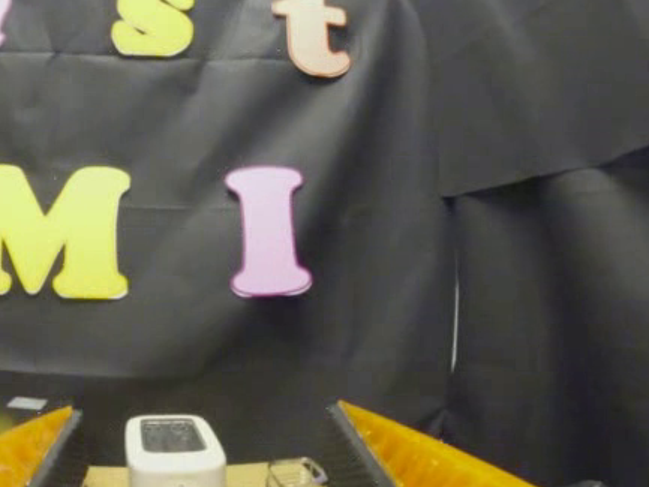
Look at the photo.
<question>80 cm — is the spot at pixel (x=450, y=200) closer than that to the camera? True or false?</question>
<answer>false</answer>
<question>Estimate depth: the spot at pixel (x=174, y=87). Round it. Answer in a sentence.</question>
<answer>By my estimate, the spot at pixel (x=174, y=87) is 97 cm from the camera.</answer>
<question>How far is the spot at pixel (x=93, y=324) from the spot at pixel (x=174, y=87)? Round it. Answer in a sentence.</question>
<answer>The spot at pixel (x=93, y=324) and the spot at pixel (x=174, y=87) sit about 61 cm from each other.</answer>
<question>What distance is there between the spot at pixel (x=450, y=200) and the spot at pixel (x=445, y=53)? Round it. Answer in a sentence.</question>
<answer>A straight line from the spot at pixel (x=450, y=200) to the spot at pixel (x=445, y=53) would be 42 cm long.</answer>
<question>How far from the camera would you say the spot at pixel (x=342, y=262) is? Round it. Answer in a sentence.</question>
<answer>The distance from the camera to the spot at pixel (x=342, y=262) is 106 cm.</answer>
